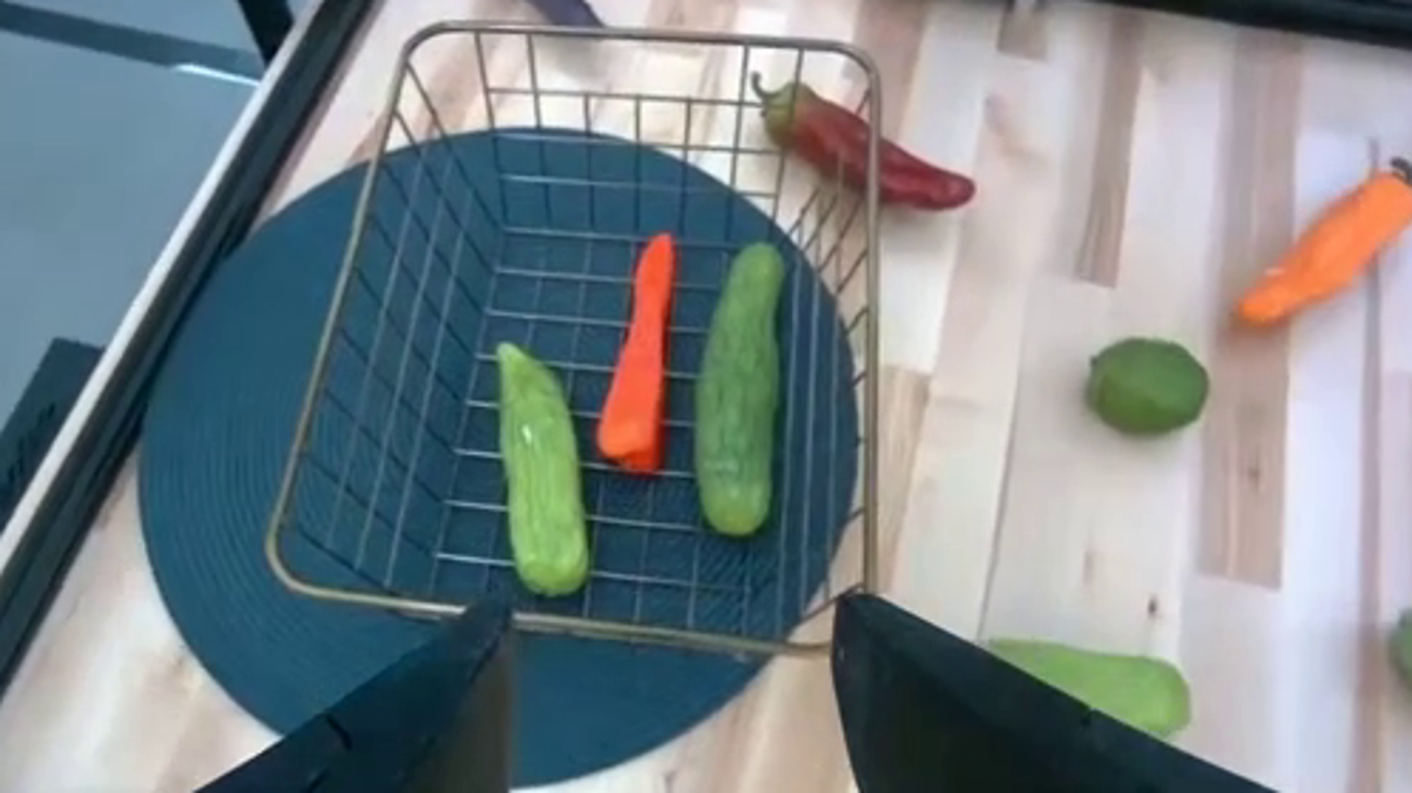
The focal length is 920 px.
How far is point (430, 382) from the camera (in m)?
0.50
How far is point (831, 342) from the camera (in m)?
0.50
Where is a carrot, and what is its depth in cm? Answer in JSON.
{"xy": [1370, 214], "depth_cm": 47.2}
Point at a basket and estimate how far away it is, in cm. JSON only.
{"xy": [569, 140], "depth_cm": 56.4}
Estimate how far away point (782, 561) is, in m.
0.45
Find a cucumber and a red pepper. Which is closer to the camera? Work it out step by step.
Cucumber: pixel (740, 370), depth ≈ 45.5 cm
Red pepper: pixel (816, 129), depth ≈ 52.2 cm
Compare the depths: 45.5 < 52.2
Closer: cucumber
